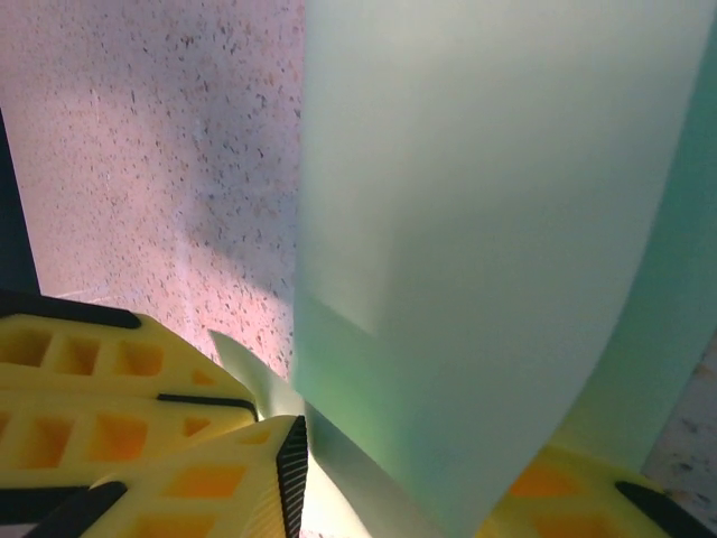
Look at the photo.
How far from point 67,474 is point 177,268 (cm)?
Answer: ~13.5 cm
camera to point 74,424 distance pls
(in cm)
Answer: ~8.6 cm
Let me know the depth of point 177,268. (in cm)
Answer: ~20.3 cm
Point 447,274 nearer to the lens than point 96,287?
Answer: yep
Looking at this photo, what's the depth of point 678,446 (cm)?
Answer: ~7.0 cm
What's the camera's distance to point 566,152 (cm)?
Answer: ~7.1 cm
